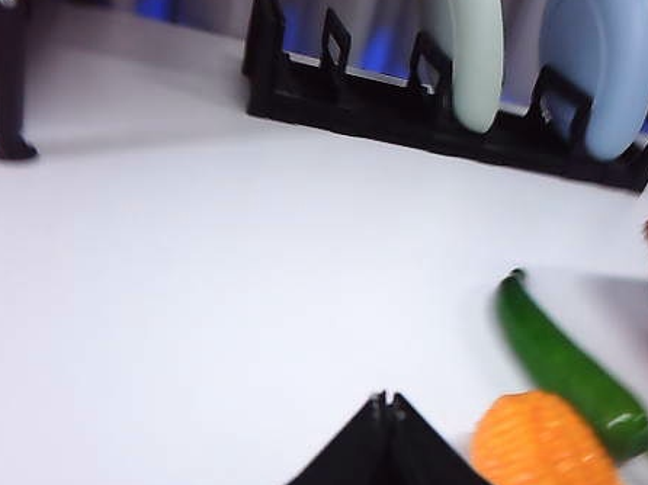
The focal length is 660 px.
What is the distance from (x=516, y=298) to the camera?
0.368 meters

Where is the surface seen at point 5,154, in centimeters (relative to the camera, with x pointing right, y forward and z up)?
(-17.9, 39.7, 4.9)

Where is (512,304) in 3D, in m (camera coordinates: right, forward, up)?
(0.107, 0.365, -0.035)

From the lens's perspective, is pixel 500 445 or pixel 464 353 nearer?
pixel 500 445

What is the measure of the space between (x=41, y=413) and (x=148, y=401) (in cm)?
3.8

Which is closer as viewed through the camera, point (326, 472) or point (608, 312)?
point (326, 472)

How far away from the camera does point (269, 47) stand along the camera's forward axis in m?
0.546

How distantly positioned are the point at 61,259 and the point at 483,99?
37.8 cm

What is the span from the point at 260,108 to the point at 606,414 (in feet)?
1.255

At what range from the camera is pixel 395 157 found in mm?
572

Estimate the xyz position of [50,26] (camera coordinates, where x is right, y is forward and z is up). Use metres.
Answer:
(-0.237, 0.618, 0.188)

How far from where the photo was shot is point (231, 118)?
0.549 m

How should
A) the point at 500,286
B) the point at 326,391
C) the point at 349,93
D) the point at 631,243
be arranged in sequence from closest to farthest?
the point at 326,391 → the point at 500,286 → the point at 631,243 → the point at 349,93

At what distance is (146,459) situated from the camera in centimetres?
24.3

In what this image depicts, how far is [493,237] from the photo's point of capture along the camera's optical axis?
48.4 cm

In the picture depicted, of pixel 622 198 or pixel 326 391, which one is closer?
pixel 326 391

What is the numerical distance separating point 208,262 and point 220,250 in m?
0.015

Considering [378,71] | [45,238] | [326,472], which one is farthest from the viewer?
[378,71]

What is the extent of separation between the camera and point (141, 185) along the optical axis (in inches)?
16.40

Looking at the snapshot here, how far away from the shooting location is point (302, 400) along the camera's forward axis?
0.288 meters

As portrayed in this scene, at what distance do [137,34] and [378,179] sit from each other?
303mm

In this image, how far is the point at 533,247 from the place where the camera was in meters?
0.486

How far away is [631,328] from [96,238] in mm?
326
